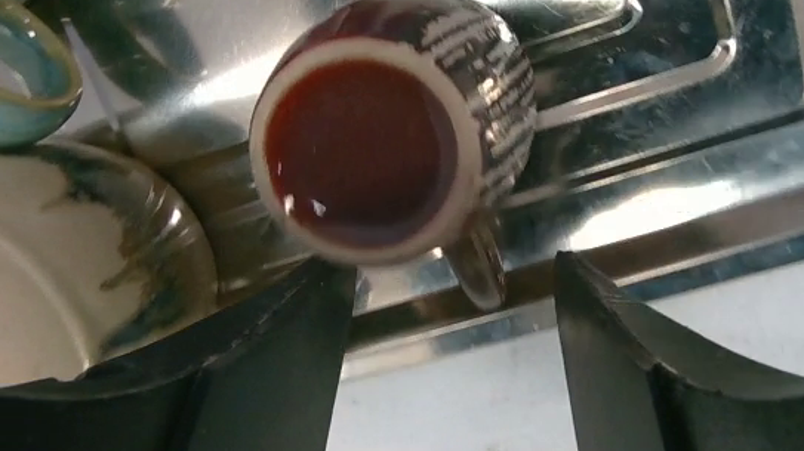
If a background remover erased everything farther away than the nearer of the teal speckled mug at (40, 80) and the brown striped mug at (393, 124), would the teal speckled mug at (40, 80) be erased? yes
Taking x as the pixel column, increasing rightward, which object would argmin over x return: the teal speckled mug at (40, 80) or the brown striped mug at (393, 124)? the teal speckled mug
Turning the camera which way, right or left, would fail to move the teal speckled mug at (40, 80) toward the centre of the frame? right
